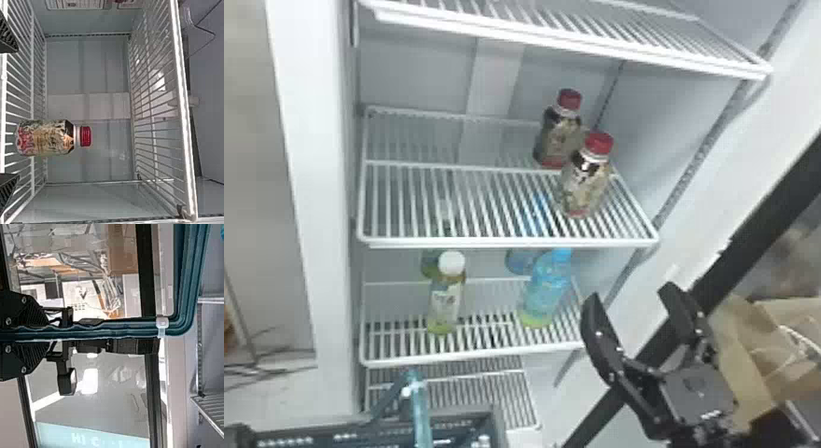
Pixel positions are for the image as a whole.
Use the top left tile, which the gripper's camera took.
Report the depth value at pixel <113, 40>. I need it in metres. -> 0.684 m
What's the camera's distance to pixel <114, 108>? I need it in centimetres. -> 64.8 cm
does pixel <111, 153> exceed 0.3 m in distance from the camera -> yes
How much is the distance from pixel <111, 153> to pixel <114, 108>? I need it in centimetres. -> 14.1 cm
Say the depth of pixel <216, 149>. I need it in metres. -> 0.568 m
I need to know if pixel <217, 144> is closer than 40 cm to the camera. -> no
